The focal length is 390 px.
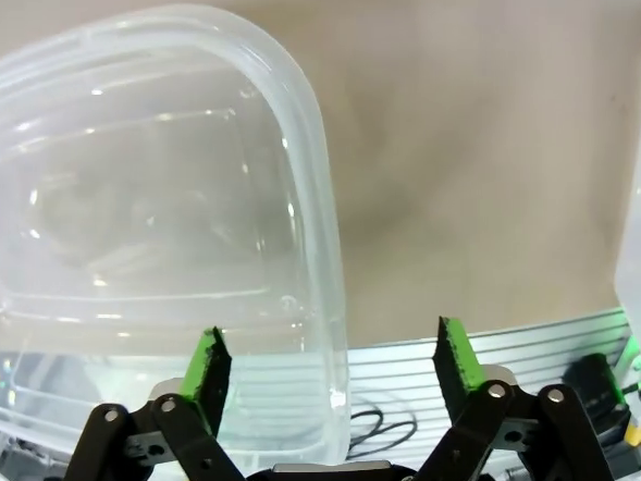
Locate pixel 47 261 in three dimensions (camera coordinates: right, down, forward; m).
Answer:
(-0.191, 0.015, 0.230)

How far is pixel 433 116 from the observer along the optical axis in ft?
0.56

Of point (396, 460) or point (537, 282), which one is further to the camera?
point (396, 460)

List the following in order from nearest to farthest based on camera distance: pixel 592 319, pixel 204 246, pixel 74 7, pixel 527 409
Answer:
pixel 527 409, pixel 74 7, pixel 204 246, pixel 592 319

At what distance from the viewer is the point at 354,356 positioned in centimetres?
47.2

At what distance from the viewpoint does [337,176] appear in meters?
0.19

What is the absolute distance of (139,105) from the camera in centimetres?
17.3

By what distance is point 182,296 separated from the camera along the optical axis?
23.8 centimetres

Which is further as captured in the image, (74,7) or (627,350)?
(627,350)

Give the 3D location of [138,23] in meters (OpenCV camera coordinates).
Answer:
(-0.084, -0.100, 0.150)

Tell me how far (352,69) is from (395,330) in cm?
15.8

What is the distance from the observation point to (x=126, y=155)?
187mm

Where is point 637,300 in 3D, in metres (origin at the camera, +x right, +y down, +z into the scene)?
(0.236, 0.045, 0.224)

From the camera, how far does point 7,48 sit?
151 mm

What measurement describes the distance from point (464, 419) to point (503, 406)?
0.01 meters

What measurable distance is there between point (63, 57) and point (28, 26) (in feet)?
0.11

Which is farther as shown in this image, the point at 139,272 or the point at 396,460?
the point at 396,460

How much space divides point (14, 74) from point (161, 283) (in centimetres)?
15.8

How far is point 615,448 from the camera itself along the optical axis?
54.6 cm

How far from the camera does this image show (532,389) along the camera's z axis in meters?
0.51

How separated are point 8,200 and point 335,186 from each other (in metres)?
0.22

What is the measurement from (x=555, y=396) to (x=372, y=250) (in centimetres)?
13.4

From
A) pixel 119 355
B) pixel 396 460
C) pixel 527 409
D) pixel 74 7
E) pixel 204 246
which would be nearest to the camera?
pixel 527 409
